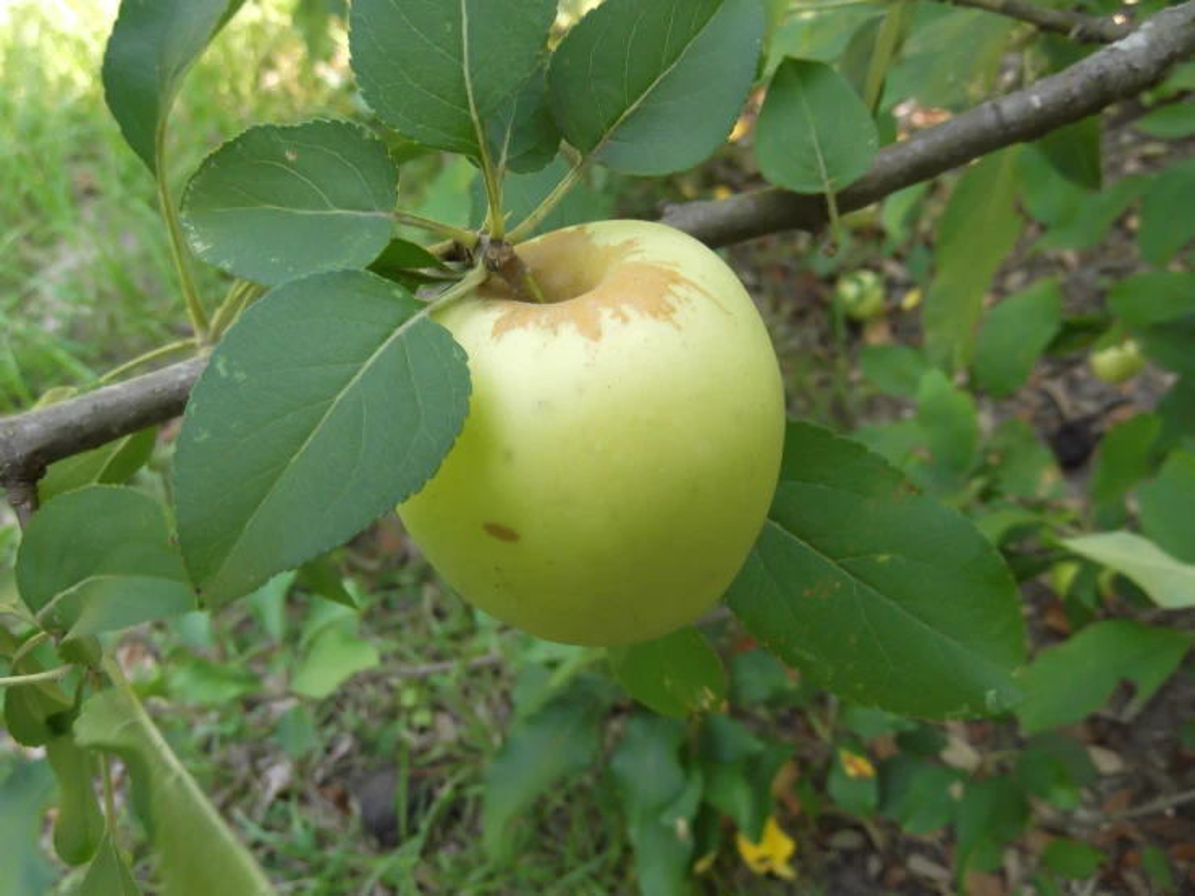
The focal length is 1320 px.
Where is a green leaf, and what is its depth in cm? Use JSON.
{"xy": [312, 426], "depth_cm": 19.7}
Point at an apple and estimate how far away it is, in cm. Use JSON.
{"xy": [607, 439], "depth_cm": 19.8}
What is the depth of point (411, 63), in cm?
21.5
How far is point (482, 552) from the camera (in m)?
0.213
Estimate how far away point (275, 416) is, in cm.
19.6
